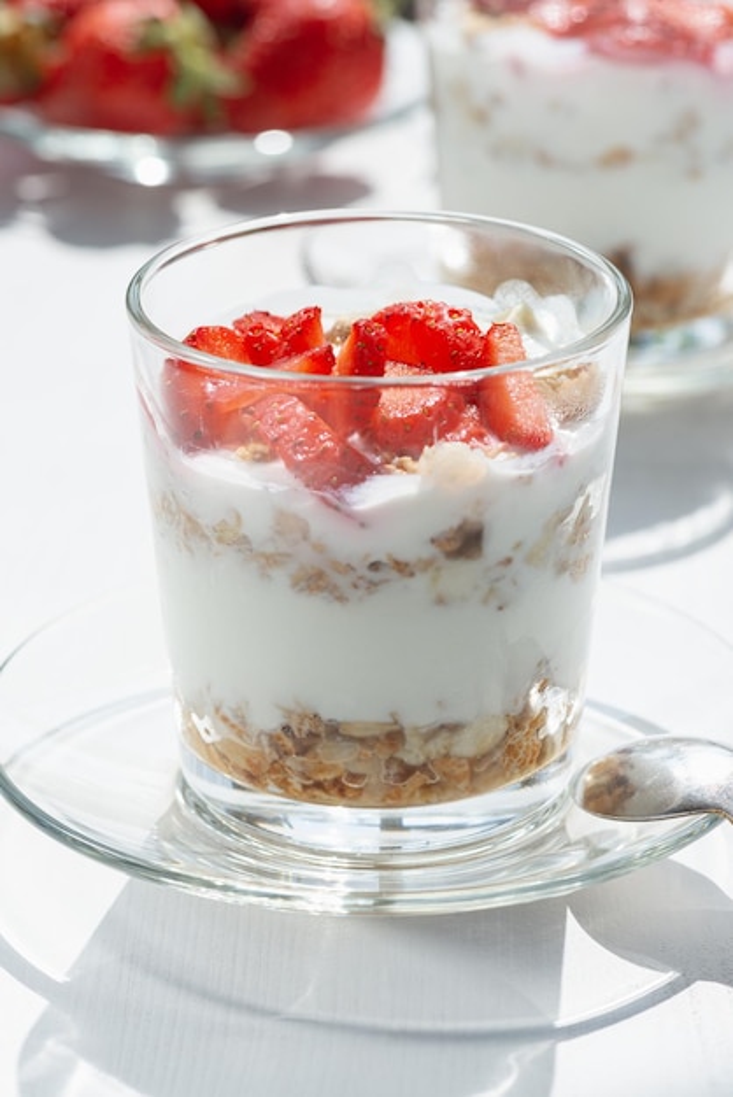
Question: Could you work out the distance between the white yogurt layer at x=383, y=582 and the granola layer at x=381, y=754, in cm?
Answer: 3.0 cm

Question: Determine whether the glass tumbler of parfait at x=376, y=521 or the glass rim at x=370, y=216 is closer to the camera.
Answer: The glass tumbler of parfait

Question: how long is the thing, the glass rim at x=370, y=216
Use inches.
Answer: 3.2 in

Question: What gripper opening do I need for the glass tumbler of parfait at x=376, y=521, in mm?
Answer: 69 mm

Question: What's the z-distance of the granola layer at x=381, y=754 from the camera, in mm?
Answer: 421 mm

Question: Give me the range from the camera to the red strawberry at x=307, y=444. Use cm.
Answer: 39.8 cm

